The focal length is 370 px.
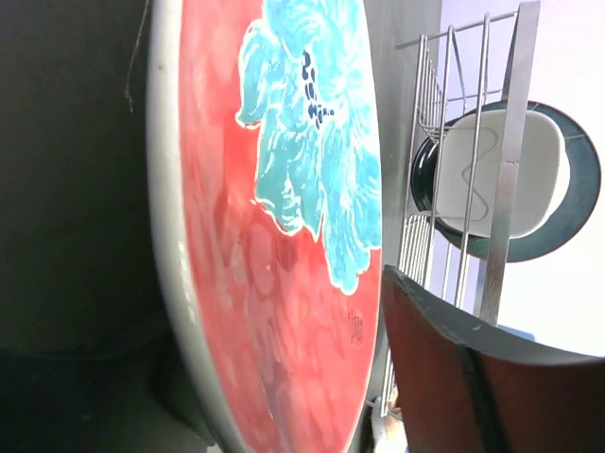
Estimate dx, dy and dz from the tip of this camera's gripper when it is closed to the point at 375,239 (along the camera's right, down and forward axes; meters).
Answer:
(0.044, -0.011, 0.095)

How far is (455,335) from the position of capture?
79 mm

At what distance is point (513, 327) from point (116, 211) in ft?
2.868

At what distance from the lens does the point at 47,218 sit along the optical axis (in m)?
0.084

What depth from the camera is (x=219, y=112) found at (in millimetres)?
100

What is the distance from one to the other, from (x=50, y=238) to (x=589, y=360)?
0.337 feet

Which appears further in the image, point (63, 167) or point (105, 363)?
point (63, 167)

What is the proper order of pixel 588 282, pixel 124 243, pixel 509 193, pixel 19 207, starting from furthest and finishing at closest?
pixel 588 282 → pixel 509 193 → pixel 124 243 → pixel 19 207

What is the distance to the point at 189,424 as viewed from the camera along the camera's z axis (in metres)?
0.090

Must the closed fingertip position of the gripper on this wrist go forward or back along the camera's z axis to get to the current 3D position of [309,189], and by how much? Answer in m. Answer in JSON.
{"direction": "forward", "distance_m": 0.019}

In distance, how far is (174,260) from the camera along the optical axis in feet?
0.211

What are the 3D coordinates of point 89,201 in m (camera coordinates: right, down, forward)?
(-0.055, -0.006, 0.093)

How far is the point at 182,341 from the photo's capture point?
6.9 cm

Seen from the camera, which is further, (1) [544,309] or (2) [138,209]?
(1) [544,309]

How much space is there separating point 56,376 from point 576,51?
29.98 inches

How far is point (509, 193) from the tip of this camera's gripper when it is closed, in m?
0.215

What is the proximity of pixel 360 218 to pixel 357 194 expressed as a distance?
0.048 ft

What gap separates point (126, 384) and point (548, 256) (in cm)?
81.4

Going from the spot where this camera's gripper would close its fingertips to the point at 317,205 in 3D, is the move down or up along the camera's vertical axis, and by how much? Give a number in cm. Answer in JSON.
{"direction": "up", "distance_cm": 3.0}

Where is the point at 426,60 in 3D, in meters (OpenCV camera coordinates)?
(0.147, -0.205, 0.450)

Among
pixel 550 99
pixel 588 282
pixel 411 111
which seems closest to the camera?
pixel 411 111

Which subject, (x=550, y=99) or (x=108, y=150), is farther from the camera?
(x=550, y=99)

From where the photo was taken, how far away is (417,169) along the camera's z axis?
444 mm

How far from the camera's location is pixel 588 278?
0.692m

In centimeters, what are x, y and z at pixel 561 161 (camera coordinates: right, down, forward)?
(18.7, -4.8, 26.8)

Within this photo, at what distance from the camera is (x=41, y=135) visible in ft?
0.264

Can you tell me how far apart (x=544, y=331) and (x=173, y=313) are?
0.891 m
